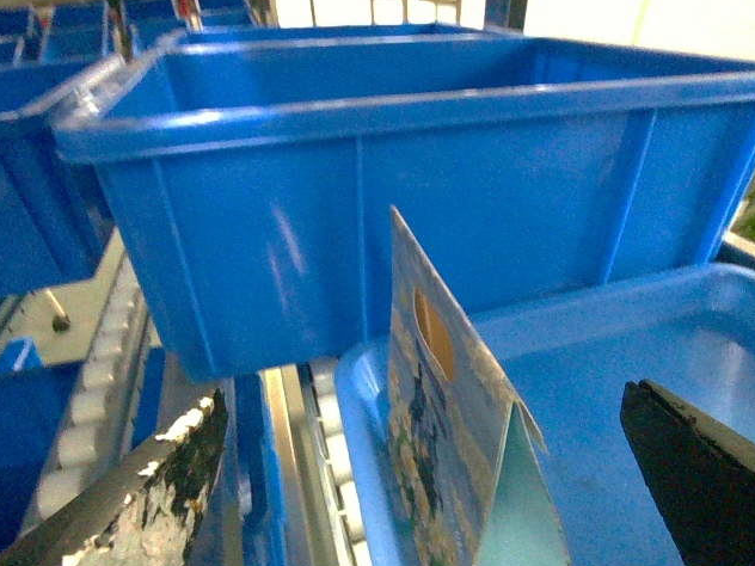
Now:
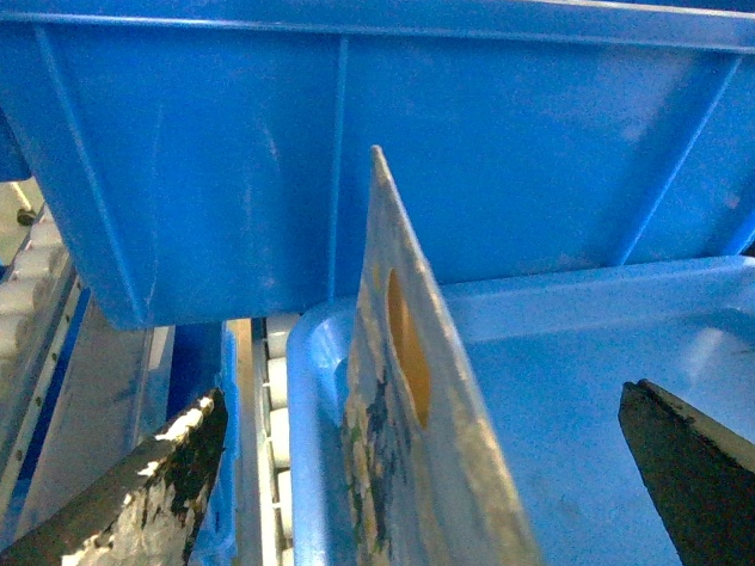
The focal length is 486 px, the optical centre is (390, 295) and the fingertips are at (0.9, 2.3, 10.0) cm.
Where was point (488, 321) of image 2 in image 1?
[501, 342]
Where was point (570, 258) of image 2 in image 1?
[560, 283]
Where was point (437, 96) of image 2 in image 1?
[433, 171]
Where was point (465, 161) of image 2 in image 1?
[460, 216]
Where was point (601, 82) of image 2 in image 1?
[559, 143]
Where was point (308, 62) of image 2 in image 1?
[335, 161]
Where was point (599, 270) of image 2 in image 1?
[587, 289]
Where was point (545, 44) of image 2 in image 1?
[511, 122]
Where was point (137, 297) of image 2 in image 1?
[212, 353]
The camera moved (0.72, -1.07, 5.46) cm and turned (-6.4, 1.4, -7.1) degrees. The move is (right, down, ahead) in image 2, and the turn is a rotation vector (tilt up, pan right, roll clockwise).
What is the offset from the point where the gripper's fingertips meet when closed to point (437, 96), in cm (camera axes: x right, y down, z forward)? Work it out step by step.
In image 1: (433, 171)
Lens distortion: small, but there's too little parallax to triangulate reliably
Depth by eye ≈ 20.5 cm
Right of the camera = (x − centre x) × depth ÷ focal length = (437 − 390) × 20.5 ÷ 486 = 2.0 cm
Down from the camera = (y − centre y) × depth ÷ focal length = (96 − 295) × 20.5 ÷ 486 = -8.4 cm
Offset = (right, down, depth) − fingertips = (2.0, -8.4, 20.5) − (0.9, 2.3, 10.0) = (1.1, -10.7, 10.5) cm
Between the fingers? no
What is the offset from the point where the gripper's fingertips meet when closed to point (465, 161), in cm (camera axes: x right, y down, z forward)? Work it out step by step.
In image 1: (460, 216)
Lens distortion: small
Corrected for the turn = (460, 216) rotated by (6.4, -1.4, 7.1) degrees = (462, 168)
Disparity in y = 168 − 161 = 7 px, too small to triangulate
Depth by eye ≈ 23.4 cm
Right of the camera = (x − centre x) × depth ÷ focal length = (465 − 390) × 23.4 ÷ 486 = 3.6 cm
Down from the camera = (y − centre y) × depth ÷ focal length = (161 − 295) × 23.4 ÷ 486 = -6.5 cm
Offset = (right, down, depth) − fingertips = (3.6, -6.5, 23.4) − (0.9, 2.3, 10.0) = (2.7, -8.8, 13.4) cm
Between the fingers? no
